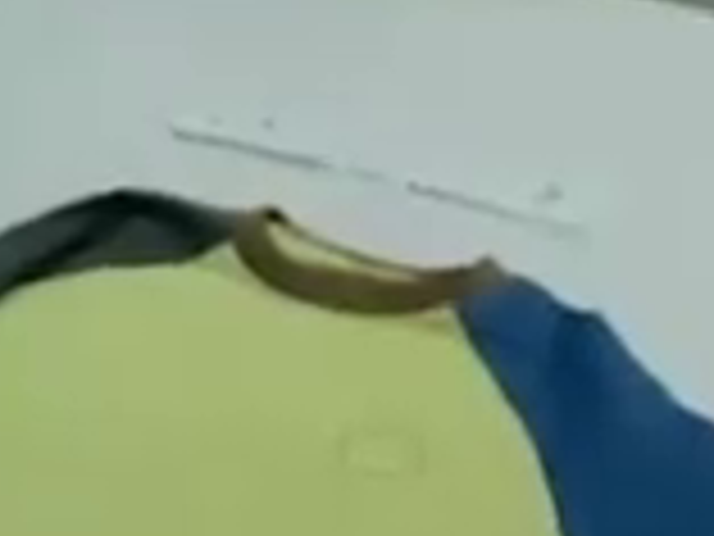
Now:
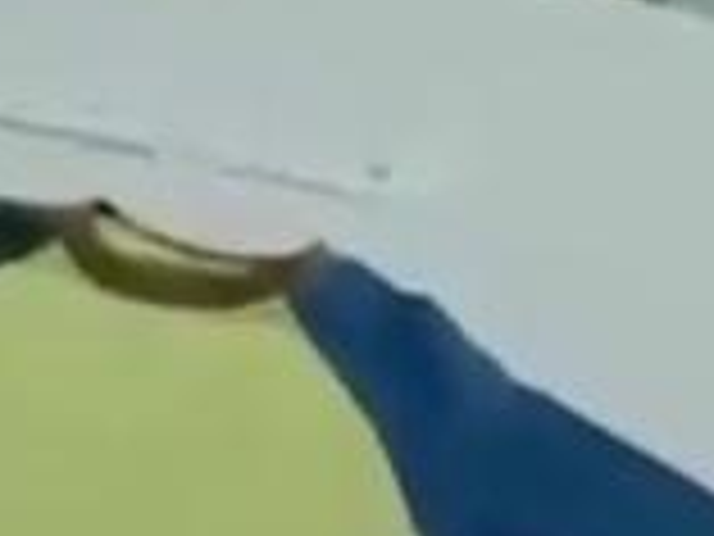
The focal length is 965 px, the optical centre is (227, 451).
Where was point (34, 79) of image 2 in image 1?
[216, 98]
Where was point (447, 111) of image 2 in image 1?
[626, 143]
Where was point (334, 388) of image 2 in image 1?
[492, 400]
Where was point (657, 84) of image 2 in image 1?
out of view
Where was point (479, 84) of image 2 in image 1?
[659, 119]
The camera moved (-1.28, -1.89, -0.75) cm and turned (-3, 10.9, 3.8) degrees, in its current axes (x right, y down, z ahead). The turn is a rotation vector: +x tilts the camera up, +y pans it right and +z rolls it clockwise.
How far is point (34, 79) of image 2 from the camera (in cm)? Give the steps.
In image 1: (216, 98)
Lens distortion: too large to triangulate
Estimated depth ≈ 64.7 cm
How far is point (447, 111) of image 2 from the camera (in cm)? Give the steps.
In image 1: (626, 143)
Lens distortion: too large to triangulate
Estimated depth ≈ 61.6 cm
